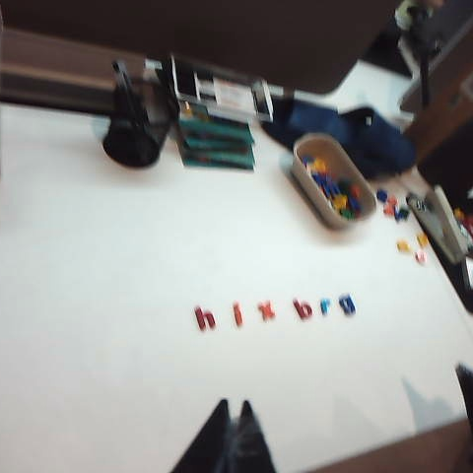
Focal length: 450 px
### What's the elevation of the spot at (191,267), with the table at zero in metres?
roughly 0.000 m

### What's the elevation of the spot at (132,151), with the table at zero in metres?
roughly 0.021 m

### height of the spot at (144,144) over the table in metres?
roughly 0.041 m

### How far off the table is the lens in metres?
roughly 0.523 m

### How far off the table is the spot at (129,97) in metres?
roughly 0.095 m

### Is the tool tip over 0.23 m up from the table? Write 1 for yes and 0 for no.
1

